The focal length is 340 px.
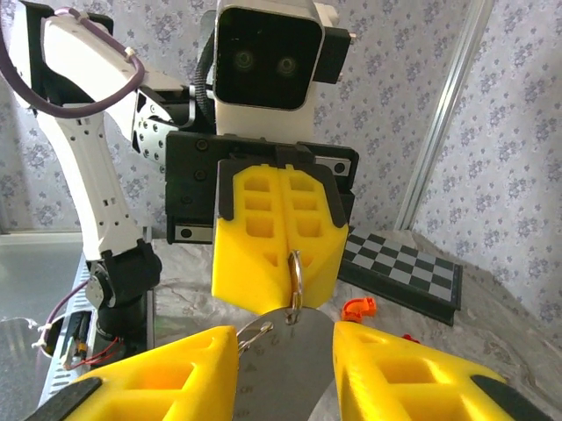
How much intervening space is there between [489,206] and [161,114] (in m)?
0.795

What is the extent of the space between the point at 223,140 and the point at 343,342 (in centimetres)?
11.2

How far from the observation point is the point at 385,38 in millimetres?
775

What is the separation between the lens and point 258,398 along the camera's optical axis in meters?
0.117

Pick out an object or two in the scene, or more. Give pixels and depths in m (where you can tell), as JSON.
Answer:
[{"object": "keyring", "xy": [296, 274]}, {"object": "metal plate", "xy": [294, 355], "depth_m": 0.117}]

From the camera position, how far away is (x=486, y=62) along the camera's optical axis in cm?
80.8

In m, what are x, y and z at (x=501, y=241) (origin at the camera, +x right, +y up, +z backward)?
(0.501, -0.070, -0.776)

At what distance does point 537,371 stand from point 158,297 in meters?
0.660

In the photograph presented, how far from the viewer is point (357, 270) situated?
2.309 ft

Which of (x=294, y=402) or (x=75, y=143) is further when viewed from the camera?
(x=75, y=143)

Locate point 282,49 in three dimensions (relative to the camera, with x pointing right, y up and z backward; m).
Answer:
(0.000, 0.066, -0.140)

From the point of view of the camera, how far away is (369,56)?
2.572ft

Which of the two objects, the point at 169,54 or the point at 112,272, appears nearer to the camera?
the point at 112,272

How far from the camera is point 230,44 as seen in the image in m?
0.137

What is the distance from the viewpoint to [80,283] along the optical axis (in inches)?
23.31

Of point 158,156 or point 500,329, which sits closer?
point 158,156

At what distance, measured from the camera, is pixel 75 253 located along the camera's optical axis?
665 mm

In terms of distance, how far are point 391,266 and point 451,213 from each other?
303 mm
